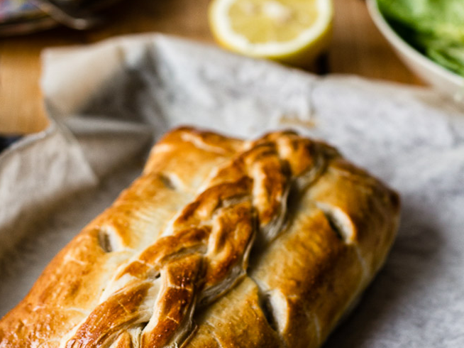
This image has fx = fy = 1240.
depth from camera for the halved lemon
Answer in cm. Tell me briefly.
=> It's roughly 65.0 cm from the lens.
Between point (389,135) and the baked pastry parcel, what's closest to the camera? Tell me briefly.
=> the baked pastry parcel
Compute the norm of the vector from the baked pastry parcel located at (194,297) to point (372,299). Answer in cm. Tell me briefly.
=> Just about 9.4 cm.
What's the depth of point (50,216) in this frame, in cm? Tell me briefly.
=> Maybe 56.9 cm.
Camera distance of point (440,7), in cm? Tell me briefly.
=> Estimated at 63.2 cm.
